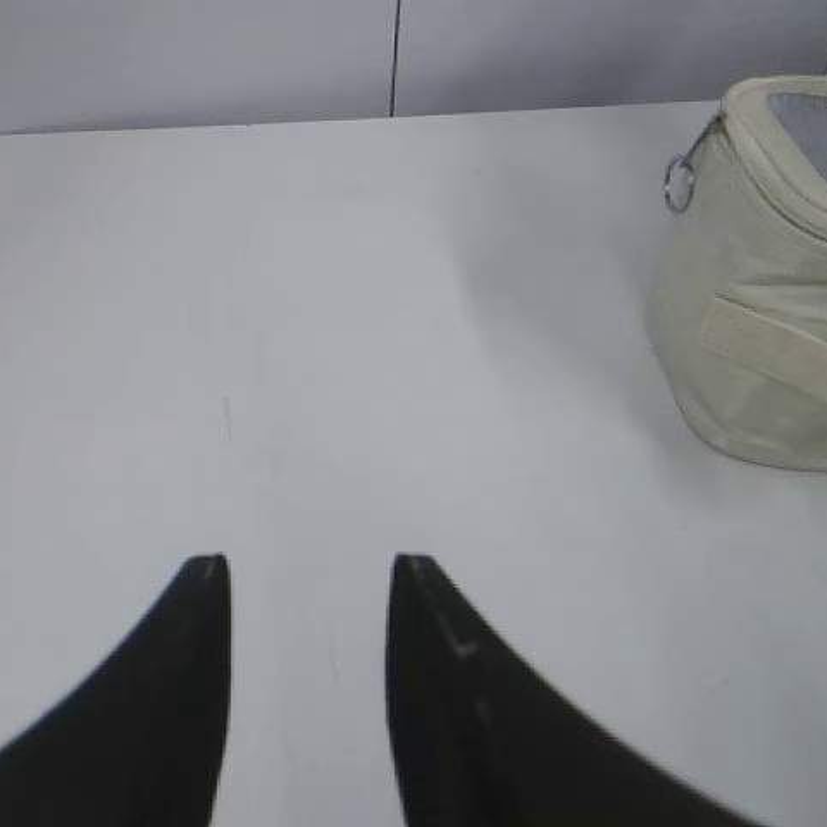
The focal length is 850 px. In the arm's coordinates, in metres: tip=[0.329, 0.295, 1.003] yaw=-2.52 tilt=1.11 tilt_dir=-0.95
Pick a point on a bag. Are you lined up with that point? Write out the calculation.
Bag: pixel (753, 309)
Where the gripper would land if lowered vertically: below the image
Error right in the image ≈ 0.214 m
Error up in the image ≈ 0.246 m
Image right, in the arm's axes = (cos(yaw), sin(yaw)) = (cos(-2.52), sin(-2.52)) = (-0.813, -0.582)
Image up, in the arm's axes = (-sin(yaw), cos(yaw)) = (0.582, -0.813)
Move = error right × image right + error up × image up = 0.214 × (-0.813, -0.582) + 0.246 × (0.582, -0.813) = (-0.031, -0.325) m
Target = tip + move = (0.329, 0.295) + (-0.031, -0.325) = (0.298, -0.030) m
Length of the move = √((-0.031)² + (-0.325)²) = 0.326 m
Lined up (within 0.02 m)? 0.326 ≥ 0.02, so no
